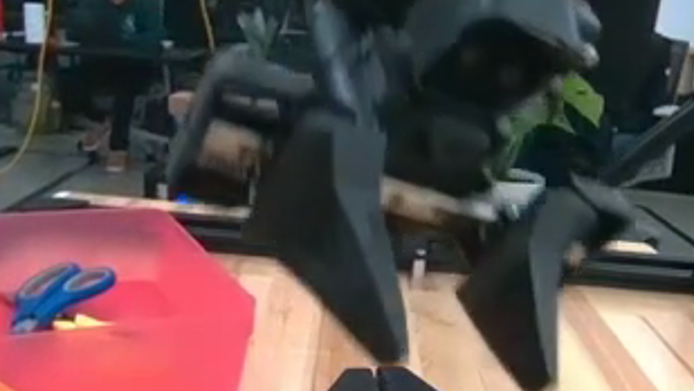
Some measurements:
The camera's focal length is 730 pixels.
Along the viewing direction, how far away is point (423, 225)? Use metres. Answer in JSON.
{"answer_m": 0.293}

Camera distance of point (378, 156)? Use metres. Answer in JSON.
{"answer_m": 0.241}

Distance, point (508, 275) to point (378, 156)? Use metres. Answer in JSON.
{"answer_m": 0.073}

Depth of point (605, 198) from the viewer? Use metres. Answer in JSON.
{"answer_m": 0.303}

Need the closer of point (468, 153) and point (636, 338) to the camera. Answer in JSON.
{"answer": "point (468, 153)"}

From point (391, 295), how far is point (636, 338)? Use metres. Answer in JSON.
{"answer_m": 0.485}

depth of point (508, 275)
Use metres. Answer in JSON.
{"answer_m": 0.273}

